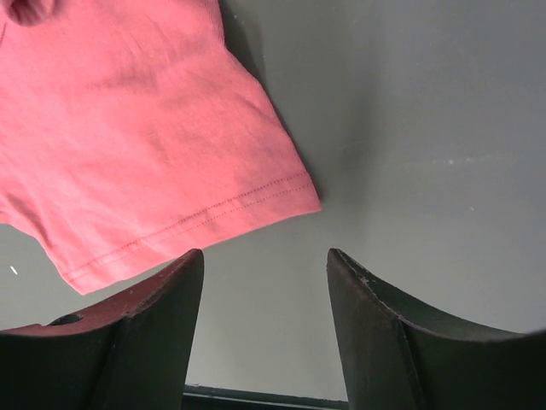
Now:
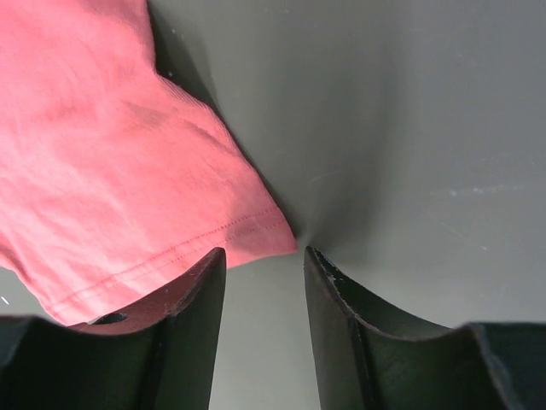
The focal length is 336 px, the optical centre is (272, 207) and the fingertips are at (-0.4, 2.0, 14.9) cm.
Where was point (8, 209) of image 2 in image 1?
[42, 173]
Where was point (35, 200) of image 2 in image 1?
[73, 164]
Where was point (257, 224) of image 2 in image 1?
[288, 186]
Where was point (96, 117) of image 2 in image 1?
[156, 85]
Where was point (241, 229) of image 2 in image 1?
[271, 192]
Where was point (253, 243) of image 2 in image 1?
[282, 204]
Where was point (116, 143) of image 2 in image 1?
[166, 112]
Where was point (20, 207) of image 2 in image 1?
[57, 170]
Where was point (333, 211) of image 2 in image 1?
[355, 175]
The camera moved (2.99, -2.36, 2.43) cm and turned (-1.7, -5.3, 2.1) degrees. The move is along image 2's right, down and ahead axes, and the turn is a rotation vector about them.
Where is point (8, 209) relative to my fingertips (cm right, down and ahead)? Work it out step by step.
Same point in image 1: (42, 173)
Lens distortion: small
Without the rotation = (42, 173) rotated by (1.7, 5.3, -2.1) degrees = (83, 173)
Disparity in x = 83 - 8 = 75 px
Pixels from centre = 83 - 272 = -189 px
Depth = (focal length * move right - pixels from centre * move ahead) / disparity = (336 * 2.99 - (-189) * 2.43) / 75 = (1004.64 - (-459.27)) / 75 = 1463.91 / 75 = 19.5 cm
Right of the camera ≈ -15.6 cm
Down from the camera ≈ 0.1 cm
From the fingertips = (right, down, depth) - fingertips = (-15.6, 0.1, 19.5) - (-0.4, 2.0, 14.9) = (-15.2, -1.9, 4.6) cm
Would the fingertips close on that exact spot? no
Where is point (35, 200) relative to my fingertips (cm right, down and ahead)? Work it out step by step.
Same point in image 1: (73, 164)
Lens distortion: small
Without the rotation = (73, 164) rotated by (1.7, 5.3, -2.1) degrees = (111, 163)
Disparity in x = 111 - 35 = 76 px
Pixels from centre = 111 - 272 = -161 px
Depth = (focal length * move right - pixels from centre * move ahead) / disparity = (336 * 2.99 - (-161) * 2.43) / 76 = (1004.64 - (-391.23)) / 76 = 1395.87 / 76 = 18.4 cm
Right of the camera ≈ -13.3 cm
Down from the camera ≈ -0.4 cm
From the fingertips = (right, down, depth) - fingertips = (-13.3, -0.4, 18.4) - (-0.4, 2.0, 14.9) = (-12.9, -2.4, 3.5) cm
Would the fingertips close on that exact spot? no
